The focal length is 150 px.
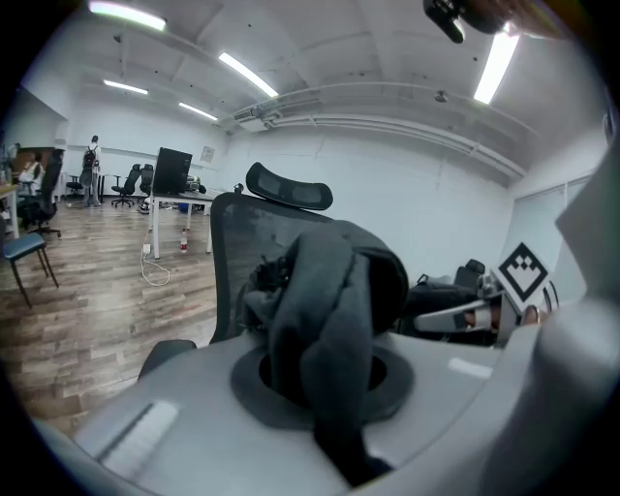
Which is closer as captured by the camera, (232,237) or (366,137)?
(232,237)

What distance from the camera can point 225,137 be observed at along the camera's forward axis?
14.104 ft

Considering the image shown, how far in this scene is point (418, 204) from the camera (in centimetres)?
219.2

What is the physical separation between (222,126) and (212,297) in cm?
596.4

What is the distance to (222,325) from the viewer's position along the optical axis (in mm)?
388

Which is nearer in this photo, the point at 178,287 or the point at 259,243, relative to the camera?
the point at 259,243

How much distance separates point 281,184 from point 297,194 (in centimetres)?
8.0

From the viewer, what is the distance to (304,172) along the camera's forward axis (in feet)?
10.637

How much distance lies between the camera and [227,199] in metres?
0.436

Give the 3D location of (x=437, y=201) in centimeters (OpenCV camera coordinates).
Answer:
(216.5, -79.7, 203.1)

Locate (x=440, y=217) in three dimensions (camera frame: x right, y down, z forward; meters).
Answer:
(2.193, -0.504, 2.026)

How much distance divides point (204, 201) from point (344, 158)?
2.707 meters

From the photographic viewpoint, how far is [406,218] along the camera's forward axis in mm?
2309

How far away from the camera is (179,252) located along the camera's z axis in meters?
1.578

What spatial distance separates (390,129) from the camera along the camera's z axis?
1.943m

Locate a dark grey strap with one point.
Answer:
(328, 282)

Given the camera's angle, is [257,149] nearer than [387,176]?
No

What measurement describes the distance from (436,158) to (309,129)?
2.968 m
